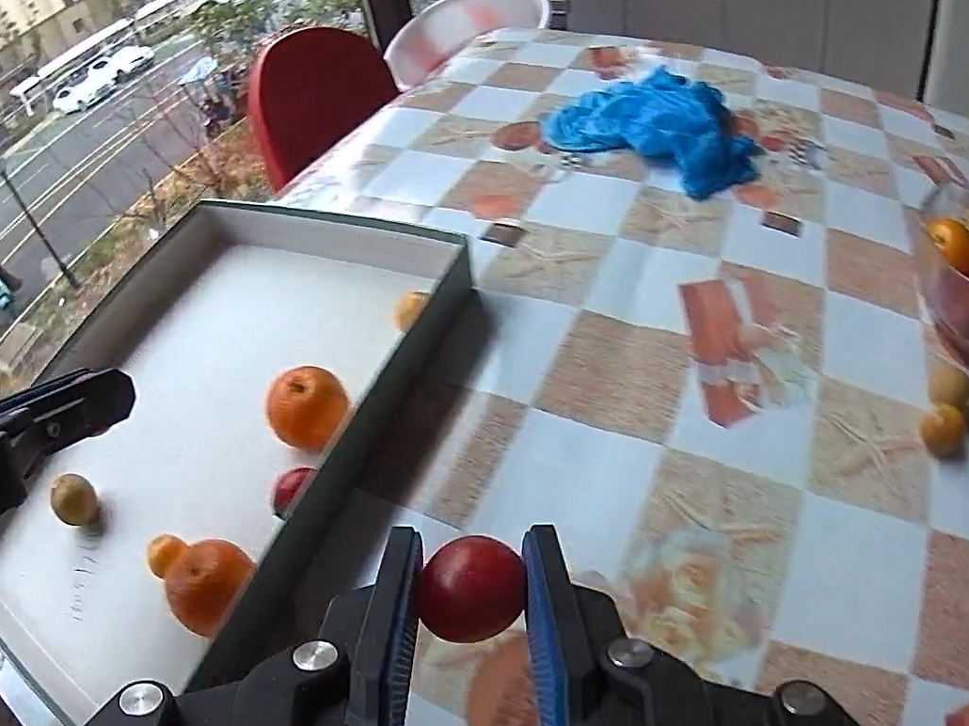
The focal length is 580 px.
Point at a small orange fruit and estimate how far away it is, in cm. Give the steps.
Pixel: (307, 405)
Endpoints: (281, 440), (328, 371)
Apparent size = √((328 - 281)² + (440 - 371)²) = 83 px
Physical size ≈ 3.7 cm
Depth = focal length · physical size / apparent size = 580 · 3.7 / 83 = 25.9 cm
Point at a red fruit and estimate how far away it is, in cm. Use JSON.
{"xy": [469, 591], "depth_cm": 10.7}
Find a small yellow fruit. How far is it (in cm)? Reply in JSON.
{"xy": [945, 426], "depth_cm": 19.2}
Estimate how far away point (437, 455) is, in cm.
25.0
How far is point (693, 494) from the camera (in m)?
0.218
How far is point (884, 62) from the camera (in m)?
1.027
